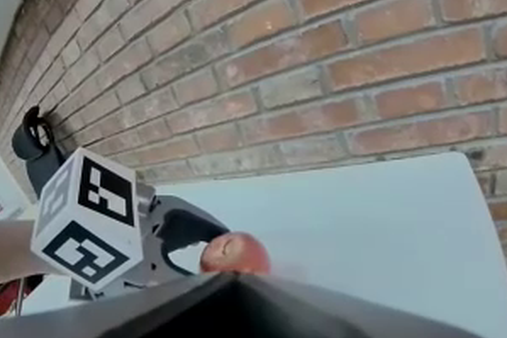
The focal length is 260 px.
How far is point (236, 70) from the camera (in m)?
0.432
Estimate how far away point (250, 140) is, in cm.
49.7
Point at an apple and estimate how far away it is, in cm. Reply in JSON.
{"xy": [241, 255], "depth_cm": 25.3}
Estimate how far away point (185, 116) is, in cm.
53.5
